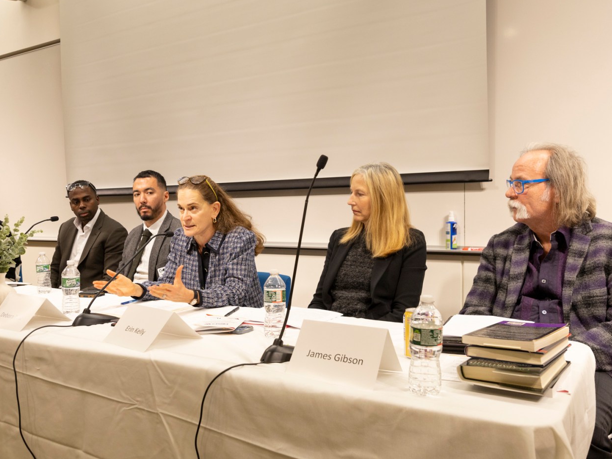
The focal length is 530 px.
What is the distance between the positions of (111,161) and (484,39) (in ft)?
9.91

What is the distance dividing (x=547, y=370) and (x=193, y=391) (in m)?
0.75

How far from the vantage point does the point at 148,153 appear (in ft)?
13.7

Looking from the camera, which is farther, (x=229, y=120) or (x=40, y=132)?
(x=40, y=132)

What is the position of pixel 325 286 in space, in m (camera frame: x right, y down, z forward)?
(0.09, 0.26, 2.50)

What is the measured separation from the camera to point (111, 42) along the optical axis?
428 cm

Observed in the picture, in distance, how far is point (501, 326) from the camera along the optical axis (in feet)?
3.90

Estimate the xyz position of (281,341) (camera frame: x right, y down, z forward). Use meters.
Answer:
(-0.06, 0.27, 1.27)

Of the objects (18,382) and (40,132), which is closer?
(18,382)

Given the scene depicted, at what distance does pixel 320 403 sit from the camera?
104cm

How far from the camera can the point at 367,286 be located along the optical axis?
2.44 metres

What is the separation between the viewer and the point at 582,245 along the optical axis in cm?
185

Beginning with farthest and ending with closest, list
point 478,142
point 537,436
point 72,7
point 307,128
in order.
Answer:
point 72,7 > point 307,128 > point 478,142 > point 537,436

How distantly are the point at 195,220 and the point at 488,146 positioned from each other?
63.6 inches

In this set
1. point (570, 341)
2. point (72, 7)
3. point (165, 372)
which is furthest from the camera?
point (72, 7)

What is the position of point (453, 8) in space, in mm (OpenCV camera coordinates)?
(788, -1183, 2905)

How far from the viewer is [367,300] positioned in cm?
243

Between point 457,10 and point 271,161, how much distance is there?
144cm

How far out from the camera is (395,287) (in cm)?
240

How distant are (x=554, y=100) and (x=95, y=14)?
3.57 m

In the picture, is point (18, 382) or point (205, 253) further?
point (205, 253)

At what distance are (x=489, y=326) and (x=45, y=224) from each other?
475cm

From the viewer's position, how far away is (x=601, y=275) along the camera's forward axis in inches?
70.5
